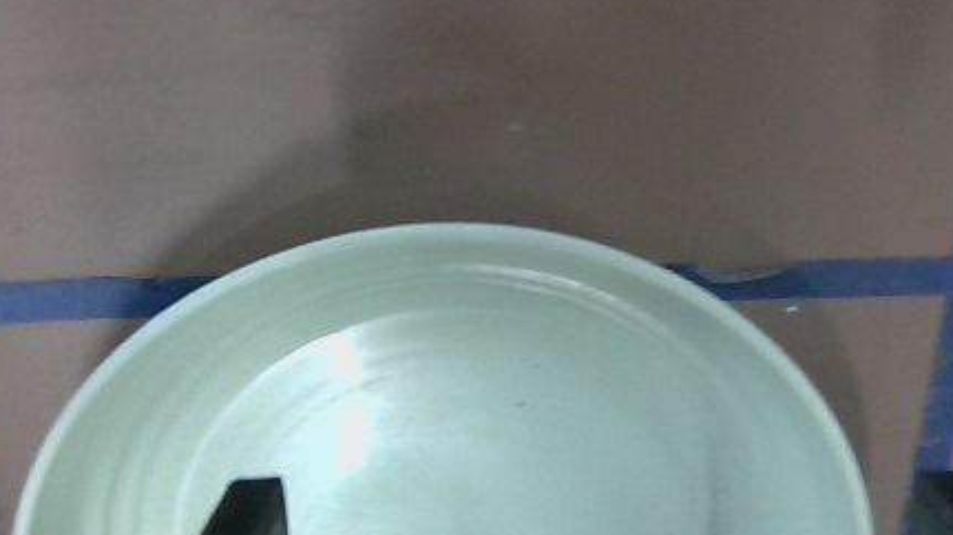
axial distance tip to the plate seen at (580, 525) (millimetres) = 87
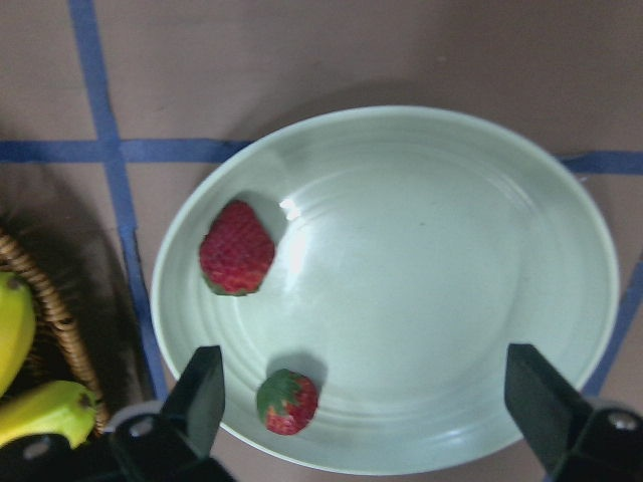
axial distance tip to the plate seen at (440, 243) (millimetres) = 52
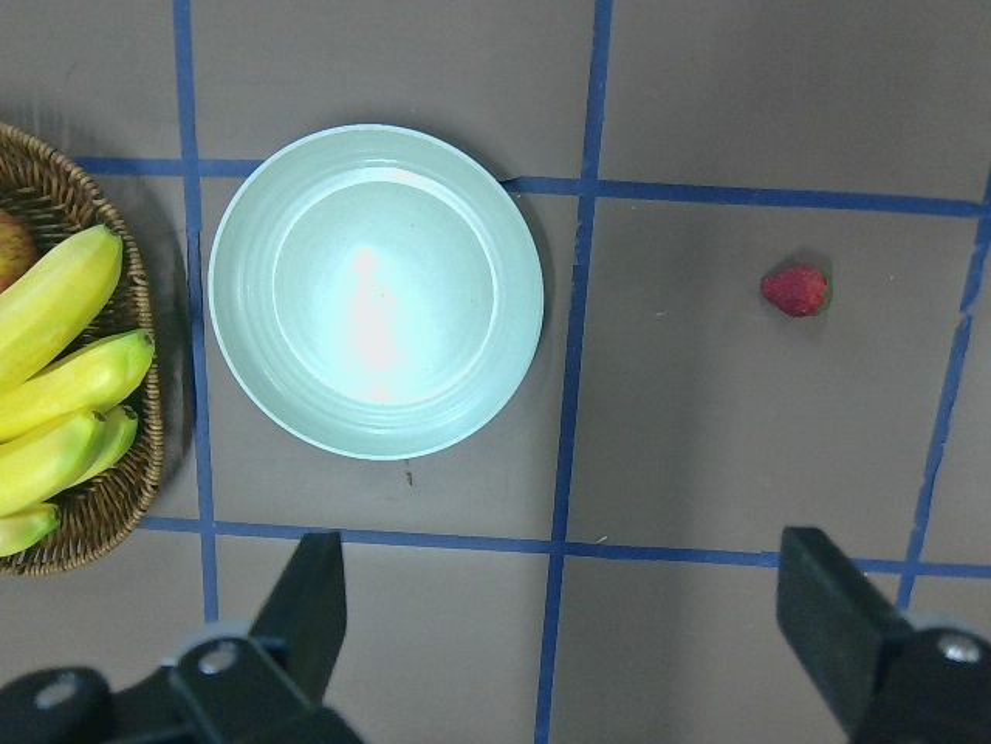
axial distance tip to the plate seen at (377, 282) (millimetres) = 292
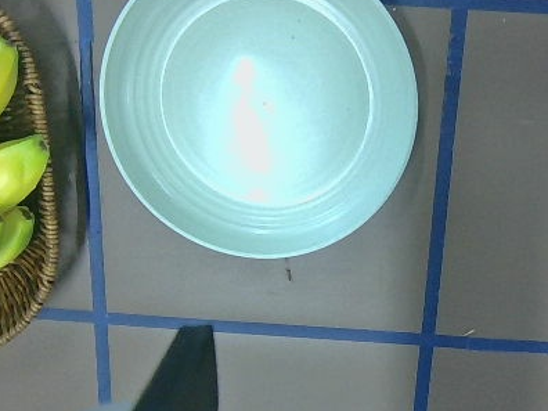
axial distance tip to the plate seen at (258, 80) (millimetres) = 268
